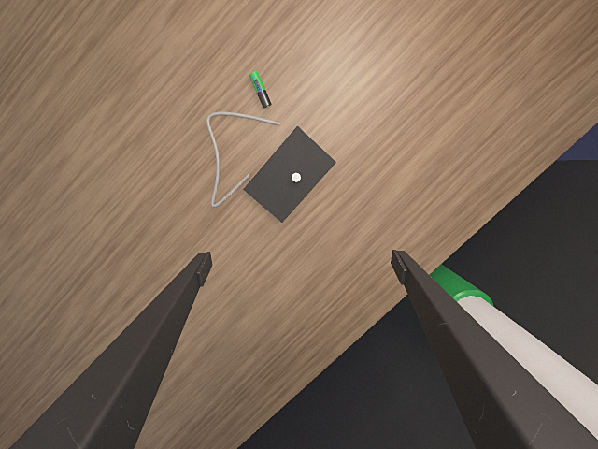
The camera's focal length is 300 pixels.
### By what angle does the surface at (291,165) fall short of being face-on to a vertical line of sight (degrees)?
0°

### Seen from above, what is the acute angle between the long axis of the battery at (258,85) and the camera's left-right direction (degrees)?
67°

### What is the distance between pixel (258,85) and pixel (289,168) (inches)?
5 inches

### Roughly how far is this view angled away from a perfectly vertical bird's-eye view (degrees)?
12°

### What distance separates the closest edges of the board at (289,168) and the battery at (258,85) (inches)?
2 inches

